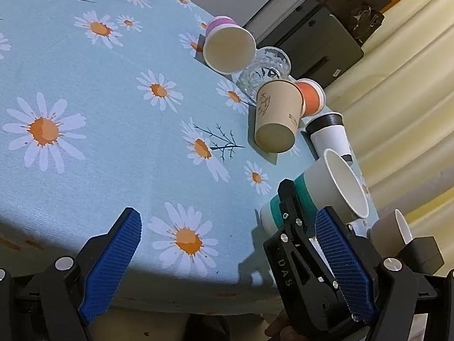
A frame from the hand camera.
To keep the teal-banded paper cup located at (329, 183) in view, which half of the photo should you cover, the right or left? Return JSON.
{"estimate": "left"}

If you kept only the pixel columns with index below width / 2, would the teal-banded paper cup located at (329, 183) still be visible? Return JSON.
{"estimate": "no"}

